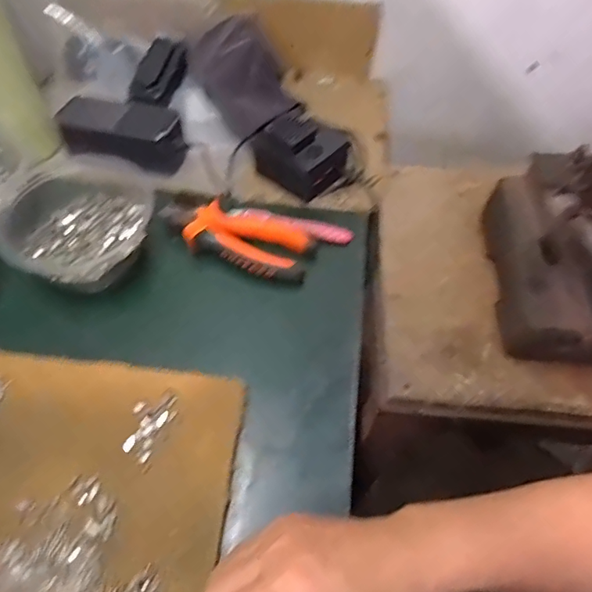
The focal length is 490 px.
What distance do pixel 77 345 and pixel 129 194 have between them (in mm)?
185

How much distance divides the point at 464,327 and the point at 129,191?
1.213 ft

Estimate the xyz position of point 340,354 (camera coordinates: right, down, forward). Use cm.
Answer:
(3.7, 5.1, 41.6)

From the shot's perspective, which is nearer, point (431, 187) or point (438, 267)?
point (438, 267)

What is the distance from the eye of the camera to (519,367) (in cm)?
44.5

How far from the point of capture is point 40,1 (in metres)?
0.618

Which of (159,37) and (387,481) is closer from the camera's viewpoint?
(159,37)

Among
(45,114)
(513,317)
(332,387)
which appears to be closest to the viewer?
(332,387)

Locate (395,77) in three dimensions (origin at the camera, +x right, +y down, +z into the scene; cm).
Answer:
(12.1, -27.0, 64.3)

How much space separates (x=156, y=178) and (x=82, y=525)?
355mm

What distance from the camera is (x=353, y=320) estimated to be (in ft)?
1.418

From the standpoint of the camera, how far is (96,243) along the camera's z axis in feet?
1.514

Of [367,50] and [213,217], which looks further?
[367,50]

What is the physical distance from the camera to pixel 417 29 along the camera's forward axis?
59.6 centimetres

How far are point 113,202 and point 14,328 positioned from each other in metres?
0.151

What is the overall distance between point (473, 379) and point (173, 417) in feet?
0.841

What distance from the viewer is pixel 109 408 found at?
37.5 centimetres

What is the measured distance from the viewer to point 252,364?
16.63 inches

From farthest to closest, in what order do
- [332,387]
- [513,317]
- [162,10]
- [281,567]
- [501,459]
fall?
[501,459] > [162,10] > [513,317] > [332,387] > [281,567]

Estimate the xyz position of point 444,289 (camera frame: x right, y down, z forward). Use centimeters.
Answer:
(13.9, -0.4, 48.0)

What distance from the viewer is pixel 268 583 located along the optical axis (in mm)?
244

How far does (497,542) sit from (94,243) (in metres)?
0.408

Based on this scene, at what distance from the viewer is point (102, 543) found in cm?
31.2
